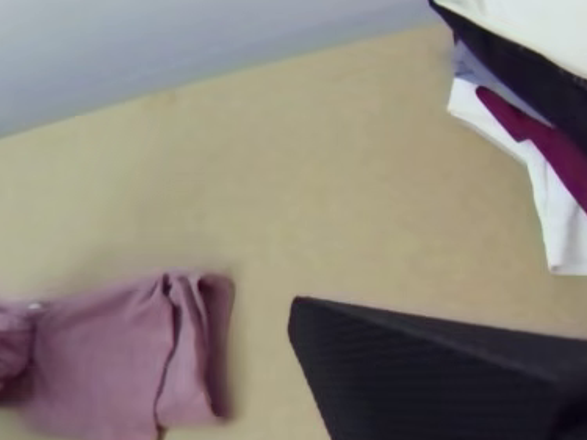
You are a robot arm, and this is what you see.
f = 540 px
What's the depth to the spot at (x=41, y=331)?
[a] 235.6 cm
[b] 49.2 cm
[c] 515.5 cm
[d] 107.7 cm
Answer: [b] 49.2 cm
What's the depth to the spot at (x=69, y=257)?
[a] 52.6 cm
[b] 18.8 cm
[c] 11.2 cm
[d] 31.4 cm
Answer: [a] 52.6 cm
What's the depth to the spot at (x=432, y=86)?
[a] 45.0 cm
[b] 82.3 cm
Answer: [a] 45.0 cm
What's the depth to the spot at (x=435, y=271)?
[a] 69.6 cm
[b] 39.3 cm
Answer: [b] 39.3 cm
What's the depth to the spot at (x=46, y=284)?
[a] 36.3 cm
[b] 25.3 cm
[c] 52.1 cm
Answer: [c] 52.1 cm
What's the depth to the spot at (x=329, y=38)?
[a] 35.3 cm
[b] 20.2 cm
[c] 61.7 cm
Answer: [c] 61.7 cm
